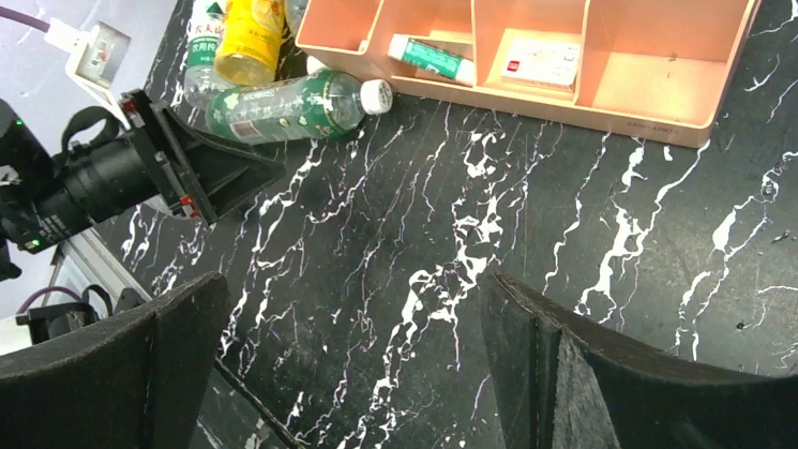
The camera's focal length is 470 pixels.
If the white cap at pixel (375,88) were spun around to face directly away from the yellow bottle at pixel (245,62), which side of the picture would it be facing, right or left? Right.
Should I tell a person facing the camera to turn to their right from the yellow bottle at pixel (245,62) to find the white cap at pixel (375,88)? No.
